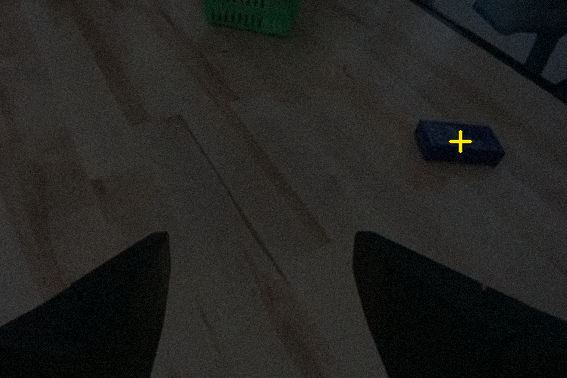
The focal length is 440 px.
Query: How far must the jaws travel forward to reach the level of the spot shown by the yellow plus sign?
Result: 9 in
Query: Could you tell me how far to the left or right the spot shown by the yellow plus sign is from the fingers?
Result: 7 in to the right
